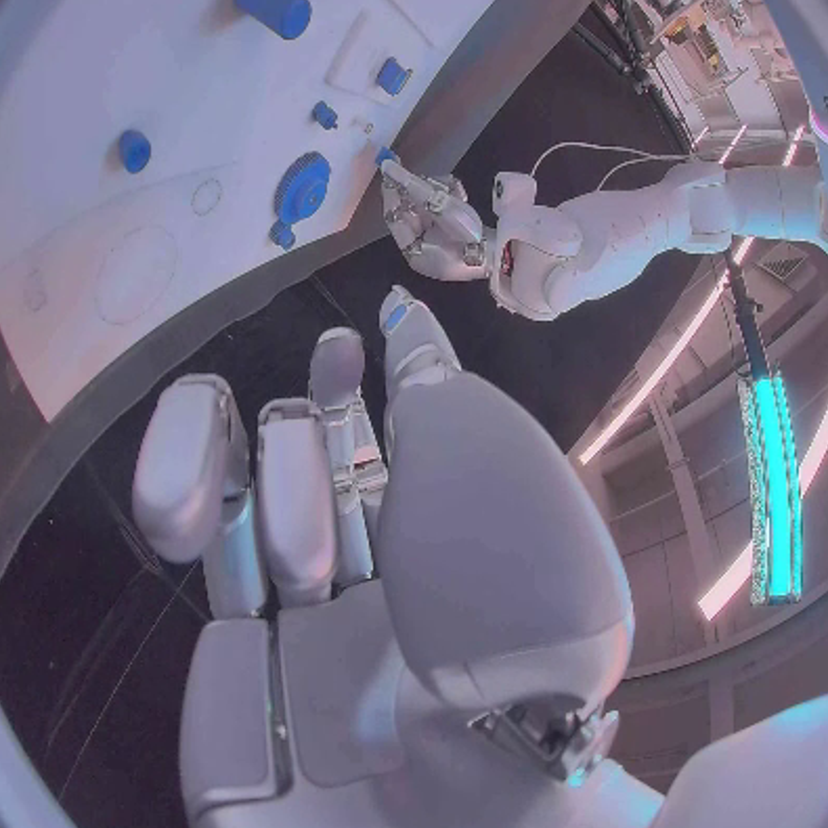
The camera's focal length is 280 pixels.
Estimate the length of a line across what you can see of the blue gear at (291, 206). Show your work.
Real size ≈ 7.7 cm
Opposite edges: (271, 237), (323, 158)
Size in pixels = sqrt((323 - 271)^2 + (237 - 158)^2) = 95 px
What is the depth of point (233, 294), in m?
0.24
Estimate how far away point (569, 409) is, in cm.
119.4
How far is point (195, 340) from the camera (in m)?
0.23
